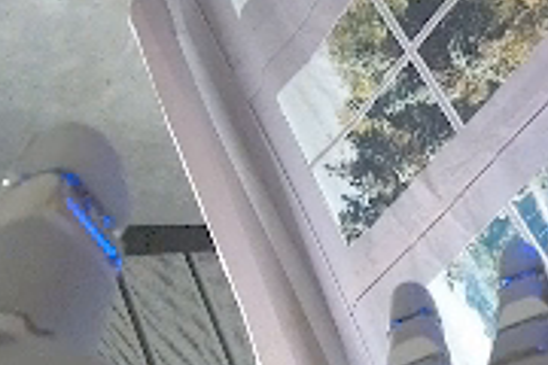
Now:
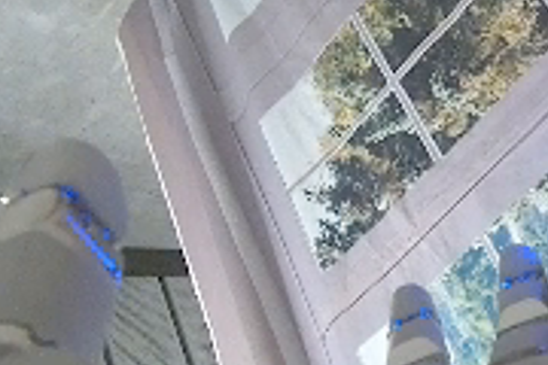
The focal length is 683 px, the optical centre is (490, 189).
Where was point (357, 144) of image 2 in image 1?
[377, 116]
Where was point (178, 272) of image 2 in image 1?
[204, 247]
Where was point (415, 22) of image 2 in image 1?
out of view
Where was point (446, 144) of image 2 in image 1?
[467, 113]
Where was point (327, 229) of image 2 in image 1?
[350, 203]
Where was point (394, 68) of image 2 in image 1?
[410, 37]
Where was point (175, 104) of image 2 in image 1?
[190, 83]
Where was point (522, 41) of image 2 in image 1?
[541, 2]
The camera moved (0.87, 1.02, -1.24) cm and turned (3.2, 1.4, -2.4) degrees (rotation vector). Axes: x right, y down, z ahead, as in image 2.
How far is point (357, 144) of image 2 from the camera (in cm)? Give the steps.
Same point in image 1: (377, 116)
Lens distortion: small, but non-square pixels can throw off triangulation
Depth by eye ≈ 82.1 cm
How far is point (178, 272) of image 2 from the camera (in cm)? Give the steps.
Same point in image 1: (204, 247)
Lens distortion: small, but non-square pixels can throw off triangulation
Depth by eye ≈ 166.2 cm
